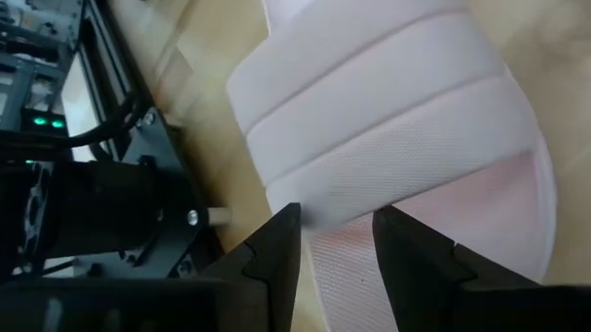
What's the left-right and up-down distance between where the gripper is pointing and the pink slide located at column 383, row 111?
18 mm to the right and 34 mm up to line up with the pink slide.
the depth at the pink slide?
About 109 mm.
